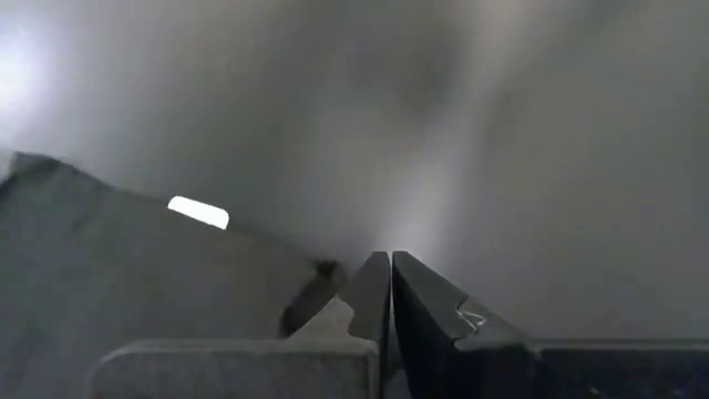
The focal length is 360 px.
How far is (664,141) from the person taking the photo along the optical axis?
20.6cm

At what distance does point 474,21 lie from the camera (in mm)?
219

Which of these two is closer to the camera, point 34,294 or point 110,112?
point 34,294

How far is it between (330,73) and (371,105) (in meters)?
0.032

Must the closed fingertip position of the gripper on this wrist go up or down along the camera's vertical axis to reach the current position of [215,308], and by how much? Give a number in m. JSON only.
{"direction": "down", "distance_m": 0.025}

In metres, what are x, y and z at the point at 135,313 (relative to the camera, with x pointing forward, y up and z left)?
(0.155, -0.048, 0.096)

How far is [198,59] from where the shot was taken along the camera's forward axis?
0.698ft

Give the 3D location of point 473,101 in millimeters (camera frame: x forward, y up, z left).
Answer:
(209, 59, -68)

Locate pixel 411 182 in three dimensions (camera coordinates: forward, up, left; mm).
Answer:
(199, 11, -30)

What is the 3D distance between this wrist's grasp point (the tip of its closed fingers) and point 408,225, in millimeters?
87

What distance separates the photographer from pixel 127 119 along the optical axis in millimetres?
205

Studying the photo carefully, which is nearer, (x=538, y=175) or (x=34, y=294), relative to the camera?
(x=34, y=294)

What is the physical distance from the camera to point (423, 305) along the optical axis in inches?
2.80

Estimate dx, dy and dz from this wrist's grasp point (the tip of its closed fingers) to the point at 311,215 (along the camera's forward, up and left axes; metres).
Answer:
(0.086, 0.012, 0.035)

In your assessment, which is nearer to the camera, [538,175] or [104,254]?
[104,254]

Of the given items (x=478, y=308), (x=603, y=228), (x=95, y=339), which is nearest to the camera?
(x=478, y=308)

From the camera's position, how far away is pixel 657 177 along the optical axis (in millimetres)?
202

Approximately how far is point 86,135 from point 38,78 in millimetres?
49

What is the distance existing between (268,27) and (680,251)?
268 millimetres

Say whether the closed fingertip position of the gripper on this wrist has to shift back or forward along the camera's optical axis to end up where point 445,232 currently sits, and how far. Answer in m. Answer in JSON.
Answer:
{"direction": "forward", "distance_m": 0.085}

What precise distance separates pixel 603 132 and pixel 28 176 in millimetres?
322

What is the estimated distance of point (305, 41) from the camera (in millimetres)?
215

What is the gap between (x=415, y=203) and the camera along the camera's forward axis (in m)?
0.197

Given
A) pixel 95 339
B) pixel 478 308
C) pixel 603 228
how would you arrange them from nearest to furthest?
pixel 478 308, pixel 95 339, pixel 603 228

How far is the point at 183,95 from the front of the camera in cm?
20.8

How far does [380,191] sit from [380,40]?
93 mm

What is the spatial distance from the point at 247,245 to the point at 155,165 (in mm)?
77
